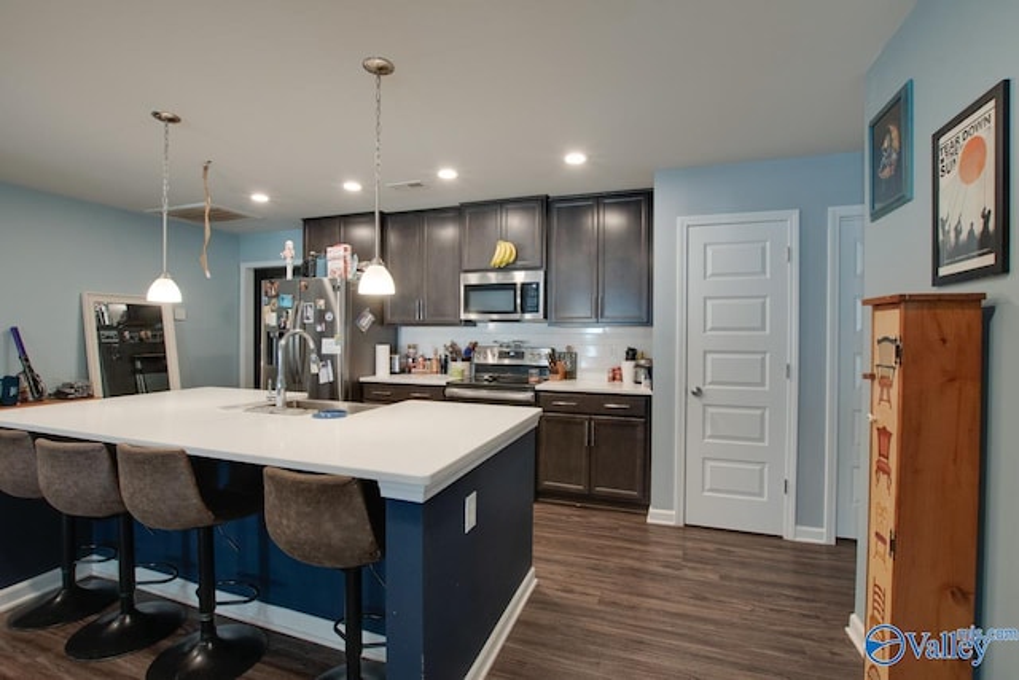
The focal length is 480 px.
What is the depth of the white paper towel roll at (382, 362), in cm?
451.6
